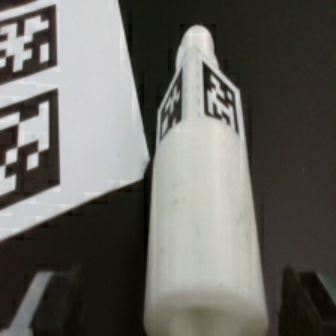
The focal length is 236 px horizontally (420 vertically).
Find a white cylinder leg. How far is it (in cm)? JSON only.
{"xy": [203, 210], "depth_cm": 7.6}
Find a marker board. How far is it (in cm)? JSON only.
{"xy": [60, 135], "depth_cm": 14.5}
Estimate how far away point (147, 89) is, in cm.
16.1
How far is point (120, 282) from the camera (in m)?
0.110
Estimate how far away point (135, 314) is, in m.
0.105
